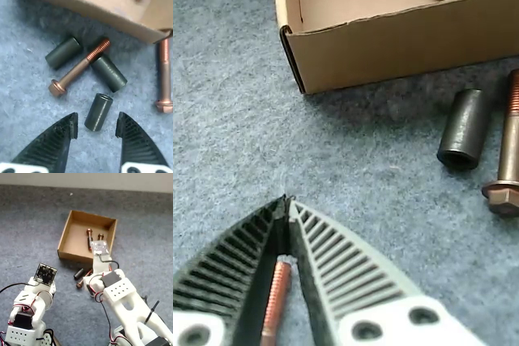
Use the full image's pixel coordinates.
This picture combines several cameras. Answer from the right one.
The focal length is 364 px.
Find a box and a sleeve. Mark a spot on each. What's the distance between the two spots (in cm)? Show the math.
Box: pixel (406, 30), depth ≈ 16.4 cm
Sleeve: pixel (464, 129), depth ≈ 16.3 cm
Difference across the image ≈ 5.1 cm
Depth difference = 16.4 - 16.3 = 0.1 cm
Total distance = √(difference across the image² + depth difference²) = √(5.1² + 0.1²) = 5.1 cm
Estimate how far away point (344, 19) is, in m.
0.220
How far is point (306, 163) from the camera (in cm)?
18.8
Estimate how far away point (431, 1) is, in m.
0.213
